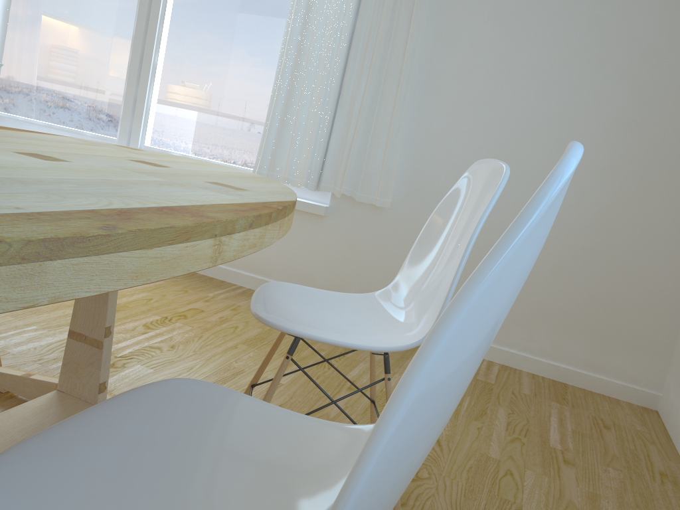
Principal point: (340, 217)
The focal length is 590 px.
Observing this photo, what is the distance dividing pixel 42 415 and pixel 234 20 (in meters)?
2.49

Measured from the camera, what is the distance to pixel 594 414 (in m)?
2.40

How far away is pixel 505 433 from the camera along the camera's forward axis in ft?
6.70

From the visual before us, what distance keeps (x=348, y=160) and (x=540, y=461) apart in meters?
1.58

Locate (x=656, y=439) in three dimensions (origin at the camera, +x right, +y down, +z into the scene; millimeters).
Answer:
(1219, 855, 2263)

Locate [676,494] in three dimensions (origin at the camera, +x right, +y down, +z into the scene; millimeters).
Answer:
(1061, 872, 1854)

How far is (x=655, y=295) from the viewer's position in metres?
2.58

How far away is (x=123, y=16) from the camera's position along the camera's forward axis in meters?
3.56

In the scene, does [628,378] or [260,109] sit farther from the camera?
[260,109]

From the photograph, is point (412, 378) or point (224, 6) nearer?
point (412, 378)

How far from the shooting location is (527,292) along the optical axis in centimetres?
276

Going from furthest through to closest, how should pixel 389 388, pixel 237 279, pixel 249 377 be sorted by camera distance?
pixel 237 279, pixel 249 377, pixel 389 388

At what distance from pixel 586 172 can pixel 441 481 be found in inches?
63.2

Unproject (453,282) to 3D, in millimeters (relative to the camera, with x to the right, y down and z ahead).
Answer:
(232, 132, 1203)

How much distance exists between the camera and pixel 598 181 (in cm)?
264

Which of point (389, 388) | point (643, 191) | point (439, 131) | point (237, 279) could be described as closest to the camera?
point (389, 388)

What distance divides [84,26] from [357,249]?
2244 mm

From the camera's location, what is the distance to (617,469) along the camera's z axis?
6.37ft

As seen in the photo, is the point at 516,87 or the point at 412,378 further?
the point at 516,87

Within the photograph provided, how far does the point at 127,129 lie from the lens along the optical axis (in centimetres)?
355

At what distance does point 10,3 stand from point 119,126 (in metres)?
1.09

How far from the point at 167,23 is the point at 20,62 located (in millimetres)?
1142

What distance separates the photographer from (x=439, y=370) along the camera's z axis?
413 millimetres
